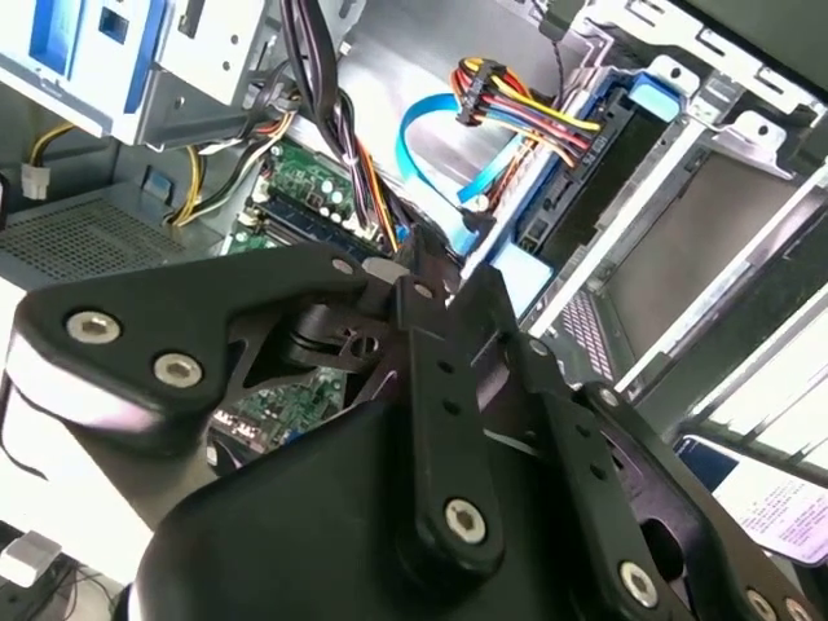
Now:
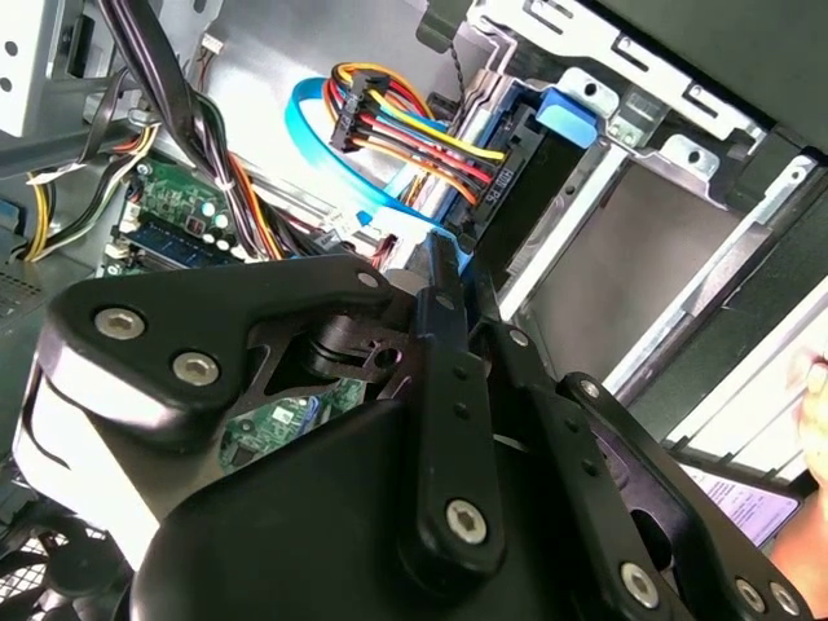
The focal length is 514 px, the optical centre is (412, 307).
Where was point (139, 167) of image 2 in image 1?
[272, 149]
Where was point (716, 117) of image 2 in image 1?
[782, 93]
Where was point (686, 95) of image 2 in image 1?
[757, 76]
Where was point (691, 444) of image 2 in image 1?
[761, 437]
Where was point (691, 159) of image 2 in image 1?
[761, 132]
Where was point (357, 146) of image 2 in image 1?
[477, 121]
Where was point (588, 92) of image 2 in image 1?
[673, 75]
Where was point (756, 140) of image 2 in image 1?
[818, 114]
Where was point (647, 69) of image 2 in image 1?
[724, 54]
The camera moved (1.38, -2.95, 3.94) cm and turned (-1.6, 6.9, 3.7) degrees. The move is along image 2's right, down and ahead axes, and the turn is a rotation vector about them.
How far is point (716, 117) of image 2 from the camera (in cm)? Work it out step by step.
Same point in image 1: (782, 93)
Lens distortion: small
Corrected for the turn = (782, 93) rotated by (1.6, -6.9, -3.7) degrees = (685, 72)
Shift in y = 72 - 117 = -45 px
Pixels from centre = 72 - 307 = -235 px
Depth = (focal length * move down - pixels from centre * move ahead) / shift = (514 * (-2.95) - (-235) * 3.94) / (-45) = (-1516.3 - (-925.9)) / (-45) = -590.4 / (-45) = 13.1 cm
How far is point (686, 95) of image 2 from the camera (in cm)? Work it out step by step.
Same point in image 1: (757, 76)
Lens distortion: small
Corrected for the turn = (757, 76) rotated by (1.6, -6.9, -3.7) degrees = (663, 56)
Shift in y = 56 - 95 = -39 px
Pixels from centre = 56 - 307 = -251 px
Depth = (focal length * move down - pixels from centre * move ahead) / shift = (514 * (-2.95) - (-251) * 3.94) / (-39) = (-1516.3 - (-988.94)) / (-39) = -527.36 / (-39) = 13.5 cm
